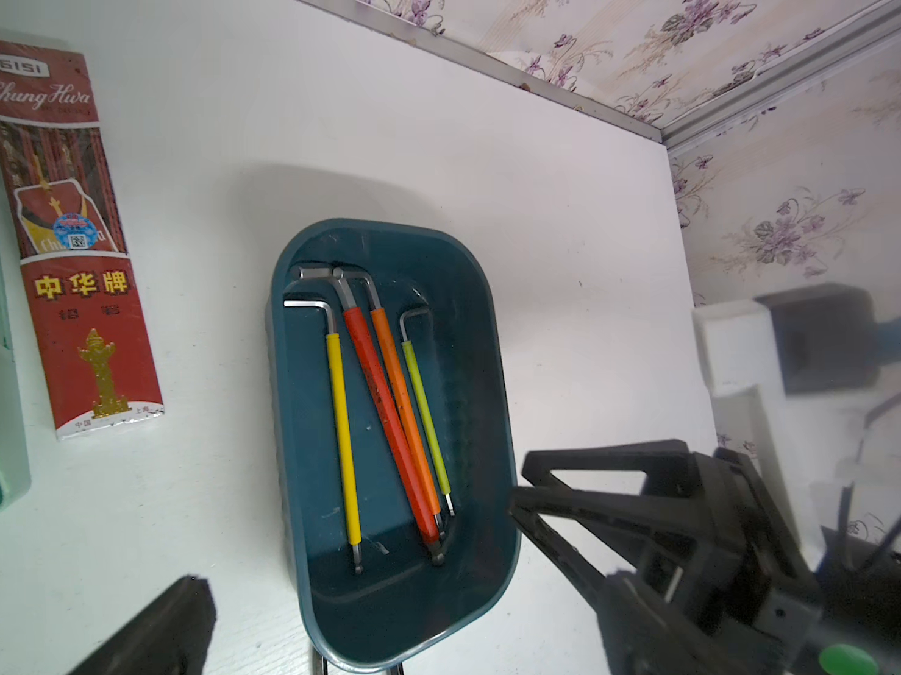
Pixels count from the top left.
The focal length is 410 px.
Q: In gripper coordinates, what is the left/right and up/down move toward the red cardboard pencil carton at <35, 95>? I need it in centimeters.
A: 19.5 cm to the left / 10.7 cm up.
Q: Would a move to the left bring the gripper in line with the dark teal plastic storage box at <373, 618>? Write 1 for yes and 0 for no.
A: 1
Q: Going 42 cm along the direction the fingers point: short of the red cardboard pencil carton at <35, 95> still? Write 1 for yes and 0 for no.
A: 0
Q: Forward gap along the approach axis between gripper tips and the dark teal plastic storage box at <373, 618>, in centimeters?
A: 10.5 cm.
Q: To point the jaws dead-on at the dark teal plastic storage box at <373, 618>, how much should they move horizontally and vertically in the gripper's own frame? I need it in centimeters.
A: 2.2 cm to the left / 17.3 cm down.
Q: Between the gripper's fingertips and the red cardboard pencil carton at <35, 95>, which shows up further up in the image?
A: The red cardboard pencil carton at <35, 95>.
